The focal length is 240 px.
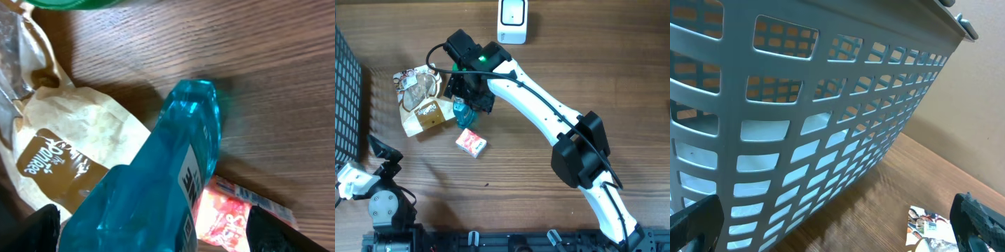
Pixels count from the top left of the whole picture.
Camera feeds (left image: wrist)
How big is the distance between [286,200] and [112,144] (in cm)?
14.1

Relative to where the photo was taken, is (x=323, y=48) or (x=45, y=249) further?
(x=323, y=48)

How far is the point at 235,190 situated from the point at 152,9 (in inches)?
5.52

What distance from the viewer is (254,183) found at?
0.193 meters

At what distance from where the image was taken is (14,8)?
0.157 m

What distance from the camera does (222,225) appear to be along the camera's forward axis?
18.0 cm

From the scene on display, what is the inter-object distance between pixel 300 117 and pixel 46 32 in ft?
0.641

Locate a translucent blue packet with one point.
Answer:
(150, 189)

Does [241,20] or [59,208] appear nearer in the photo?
[241,20]

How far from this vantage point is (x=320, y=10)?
0.436 feet

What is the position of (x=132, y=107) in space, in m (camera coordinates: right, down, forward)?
(-0.029, -0.014, 0.195)

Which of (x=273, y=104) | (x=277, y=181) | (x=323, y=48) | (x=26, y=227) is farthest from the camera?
(x=277, y=181)

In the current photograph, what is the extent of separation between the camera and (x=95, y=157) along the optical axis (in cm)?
16.1

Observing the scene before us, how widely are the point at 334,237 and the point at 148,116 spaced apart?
17.4 cm

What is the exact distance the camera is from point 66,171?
17.4cm

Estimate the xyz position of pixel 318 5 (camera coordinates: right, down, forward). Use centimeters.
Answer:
(8.0, -6.4, 13.2)

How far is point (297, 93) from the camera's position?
0.154m

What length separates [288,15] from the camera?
0.451 ft
